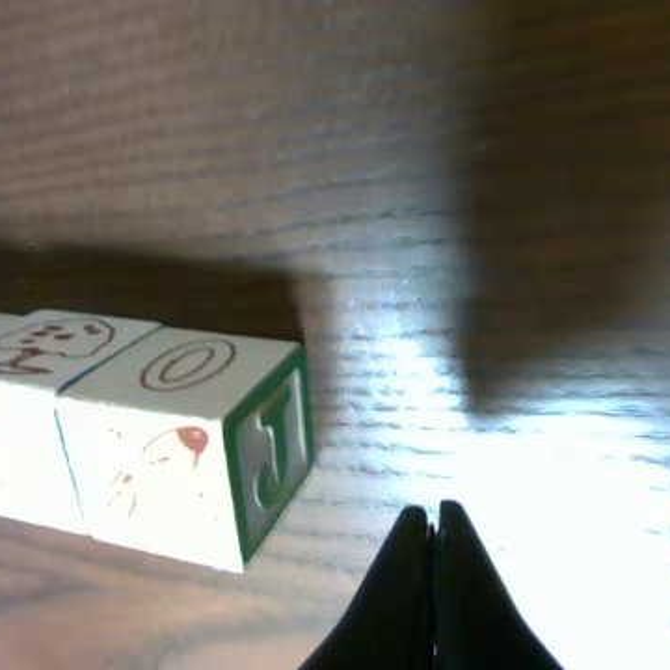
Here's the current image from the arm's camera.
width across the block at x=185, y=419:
0.043 m
